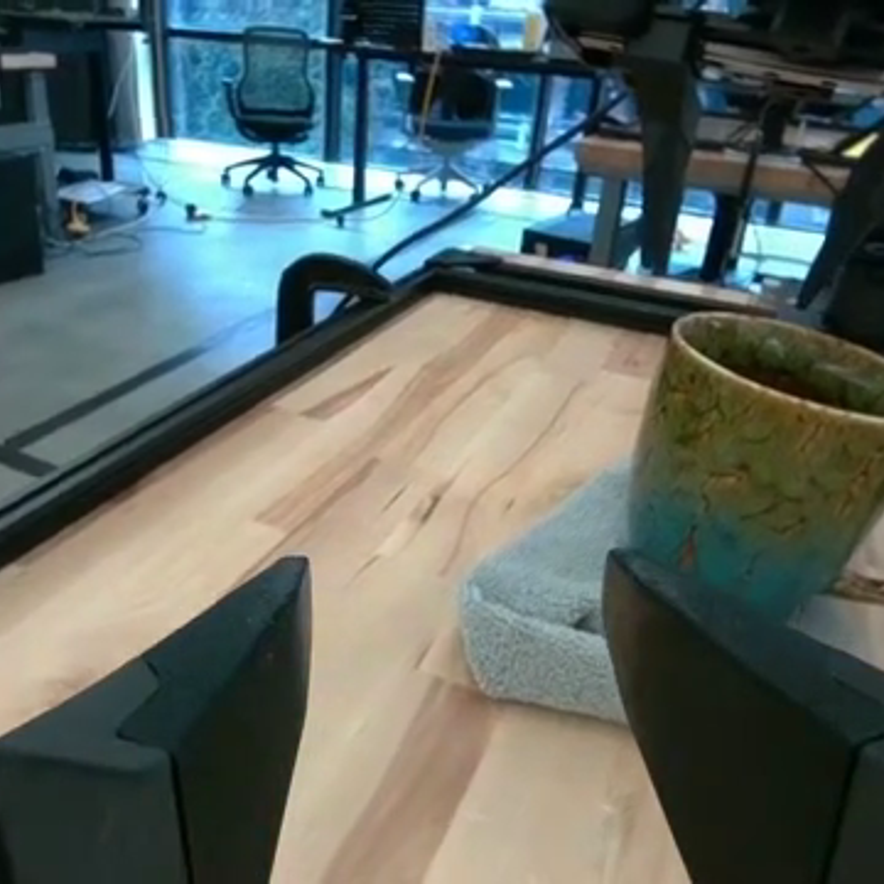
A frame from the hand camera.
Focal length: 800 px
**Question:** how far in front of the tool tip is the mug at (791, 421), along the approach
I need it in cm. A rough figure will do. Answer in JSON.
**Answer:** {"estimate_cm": 17}

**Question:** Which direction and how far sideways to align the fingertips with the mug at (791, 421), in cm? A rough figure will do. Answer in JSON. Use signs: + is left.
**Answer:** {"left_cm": -13}

